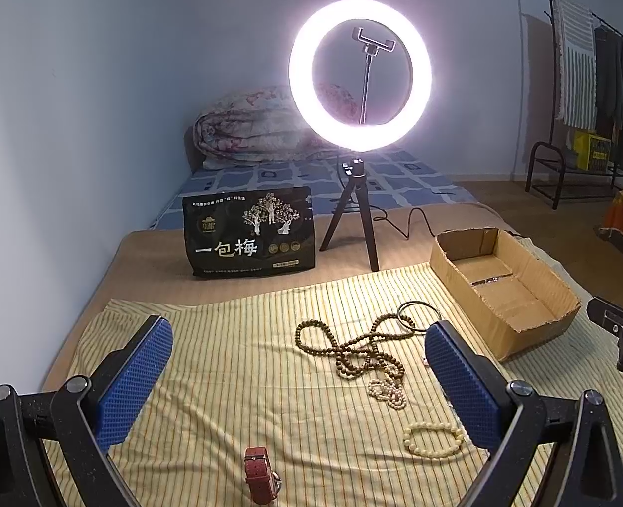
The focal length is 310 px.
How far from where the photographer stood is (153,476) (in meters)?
0.232

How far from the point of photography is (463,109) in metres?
1.683

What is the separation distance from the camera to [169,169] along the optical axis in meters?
0.975

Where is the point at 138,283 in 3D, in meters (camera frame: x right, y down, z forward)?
(-0.335, 0.063, 0.527)

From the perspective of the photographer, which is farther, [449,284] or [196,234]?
[196,234]

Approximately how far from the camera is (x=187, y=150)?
1163 mm

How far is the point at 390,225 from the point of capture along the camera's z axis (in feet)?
2.320

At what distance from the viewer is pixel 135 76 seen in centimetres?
67.1

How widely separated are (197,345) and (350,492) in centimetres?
28.5

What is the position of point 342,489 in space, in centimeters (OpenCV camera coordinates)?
(3.4, 23.5, 23.7)

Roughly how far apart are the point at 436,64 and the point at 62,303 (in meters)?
2.076

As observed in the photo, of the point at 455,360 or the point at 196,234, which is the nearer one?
the point at 455,360

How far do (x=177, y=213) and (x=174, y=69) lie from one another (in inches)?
24.66

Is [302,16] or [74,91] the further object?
[302,16]

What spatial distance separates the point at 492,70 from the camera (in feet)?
5.035

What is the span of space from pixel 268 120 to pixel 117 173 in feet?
2.340

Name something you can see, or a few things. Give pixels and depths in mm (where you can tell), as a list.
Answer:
- long brown wooden bead necklace (344, 352)
- yellow striped cloth (215, 367): 374 mm

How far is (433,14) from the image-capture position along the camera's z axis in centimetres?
133.7
